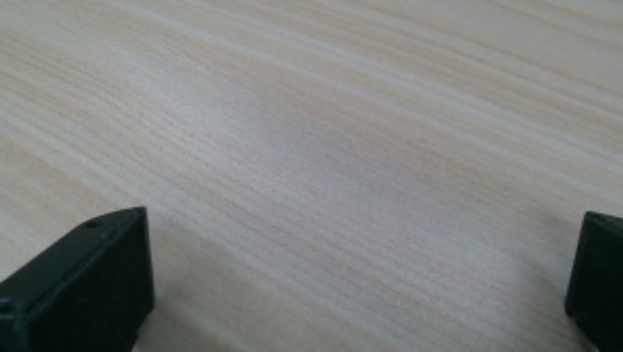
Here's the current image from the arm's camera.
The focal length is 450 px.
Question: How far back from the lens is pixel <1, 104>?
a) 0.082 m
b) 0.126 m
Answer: b

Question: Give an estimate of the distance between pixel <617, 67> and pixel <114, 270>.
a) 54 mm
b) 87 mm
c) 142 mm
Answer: c

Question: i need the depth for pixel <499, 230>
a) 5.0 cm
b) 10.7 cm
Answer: b

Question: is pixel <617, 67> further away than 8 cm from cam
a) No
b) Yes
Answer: b

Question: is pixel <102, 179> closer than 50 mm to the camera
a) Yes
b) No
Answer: b

